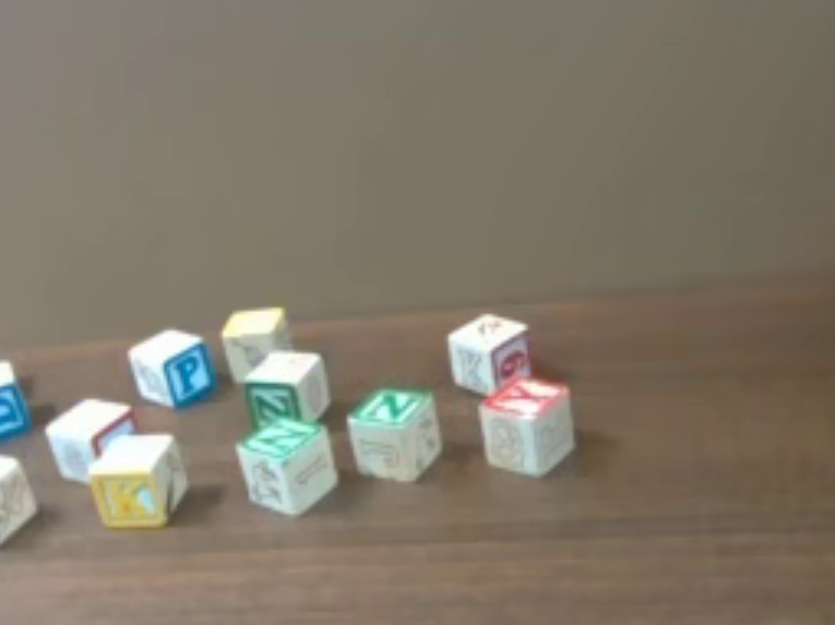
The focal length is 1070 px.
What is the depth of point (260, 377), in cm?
52.3
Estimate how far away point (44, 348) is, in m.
0.677
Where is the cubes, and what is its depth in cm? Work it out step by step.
Location: (139, 479)
Opposite edges: (90, 482), (185, 482)
Apparent size = 185 − 90 = 95 px
Real size ≈ 4.1 cm
Depth = focal length × real size ÷ apparent size = 1070 × 4.1 ÷ 95 = 46.2 cm
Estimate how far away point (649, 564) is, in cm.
40.1
